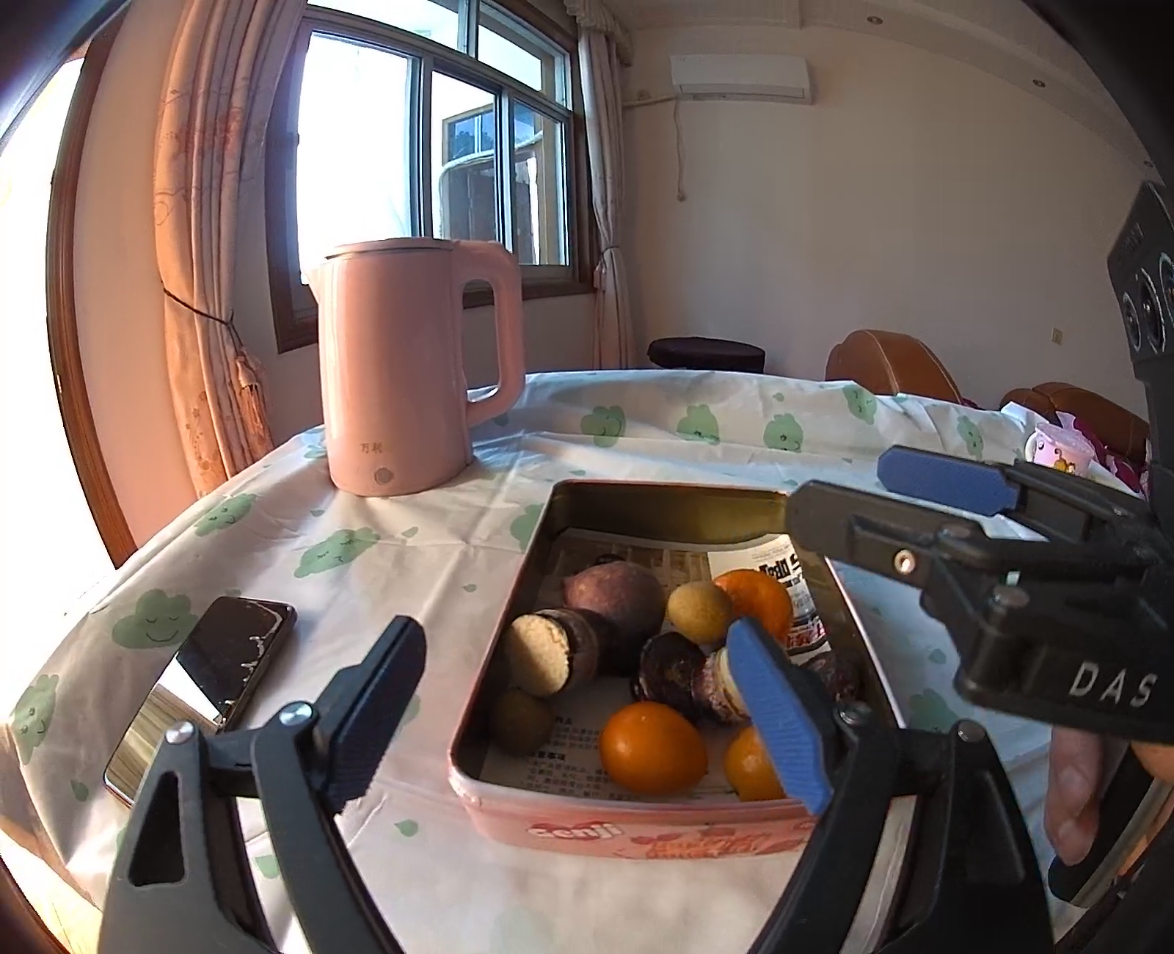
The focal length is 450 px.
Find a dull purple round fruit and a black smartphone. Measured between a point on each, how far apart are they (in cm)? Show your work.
Dull purple round fruit: at (615, 598), depth ~ 18.2 cm
Black smartphone: at (213, 682), depth ~ 16.4 cm
Offset across the image ~ 21.4 cm
Depth offset = 18.2 - 16.4 = 1.8 cm
Distance = sqrt(offset across the image**2 + depth offset**2) = sqrt(21.4**2 + 1.8**2) = 21.5 cm
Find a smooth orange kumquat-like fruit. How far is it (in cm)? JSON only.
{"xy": [654, 747], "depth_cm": 13.4}
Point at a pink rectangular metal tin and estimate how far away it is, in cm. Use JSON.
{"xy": [630, 822], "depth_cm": 10.0}
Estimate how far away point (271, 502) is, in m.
0.314
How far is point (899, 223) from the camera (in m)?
1.604
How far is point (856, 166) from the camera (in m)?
1.561
